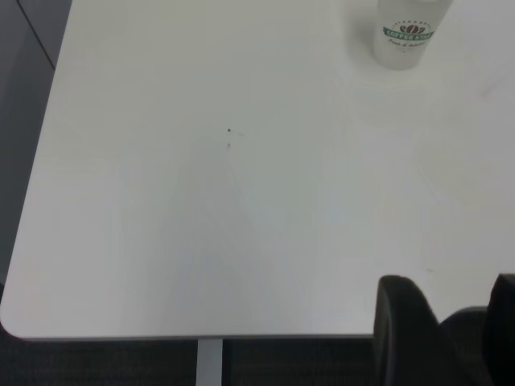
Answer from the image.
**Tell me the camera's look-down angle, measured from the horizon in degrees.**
63 deg

